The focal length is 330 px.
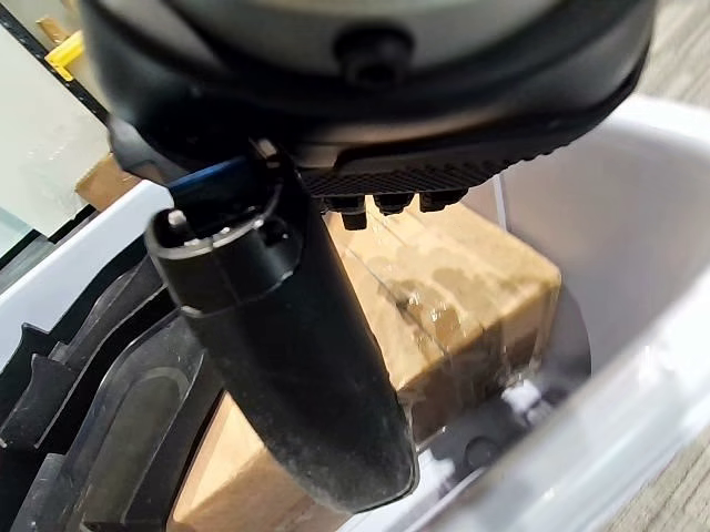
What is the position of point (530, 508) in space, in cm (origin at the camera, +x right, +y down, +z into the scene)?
(5.3, 6.8, 9.8)

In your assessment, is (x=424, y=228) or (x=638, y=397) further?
(x=424, y=228)

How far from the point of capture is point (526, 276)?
0.674 feet

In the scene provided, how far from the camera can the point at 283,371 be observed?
6.0 centimetres

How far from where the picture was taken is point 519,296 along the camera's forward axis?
7.91 inches

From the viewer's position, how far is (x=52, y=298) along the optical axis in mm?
314

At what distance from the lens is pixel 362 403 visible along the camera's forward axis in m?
0.069

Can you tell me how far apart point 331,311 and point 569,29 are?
0.173 feet

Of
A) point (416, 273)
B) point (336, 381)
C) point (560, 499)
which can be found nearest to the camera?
point (336, 381)

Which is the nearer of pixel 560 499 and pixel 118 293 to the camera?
pixel 560 499

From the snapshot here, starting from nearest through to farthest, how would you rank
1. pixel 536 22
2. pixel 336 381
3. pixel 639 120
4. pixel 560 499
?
1. pixel 536 22
2. pixel 336 381
3. pixel 560 499
4. pixel 639 120

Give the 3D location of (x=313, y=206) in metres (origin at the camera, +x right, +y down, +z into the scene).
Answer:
(-0.007, -0.012, 0.060)

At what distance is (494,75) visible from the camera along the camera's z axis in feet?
0.151

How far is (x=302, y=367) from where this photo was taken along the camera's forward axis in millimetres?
61

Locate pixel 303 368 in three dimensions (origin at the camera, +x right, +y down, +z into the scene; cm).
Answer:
(-0.9, 1.7, 6.1)

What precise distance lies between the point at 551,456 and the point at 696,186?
112 millimetres

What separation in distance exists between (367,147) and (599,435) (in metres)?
0.108

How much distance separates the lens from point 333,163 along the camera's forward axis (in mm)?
61

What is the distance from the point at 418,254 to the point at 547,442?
0.506 ft

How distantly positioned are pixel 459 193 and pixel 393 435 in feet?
0.219

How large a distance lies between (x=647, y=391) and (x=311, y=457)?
10.3cm

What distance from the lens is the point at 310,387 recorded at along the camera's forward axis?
0.063 m

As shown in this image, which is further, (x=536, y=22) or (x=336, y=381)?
(x=336, y=381)
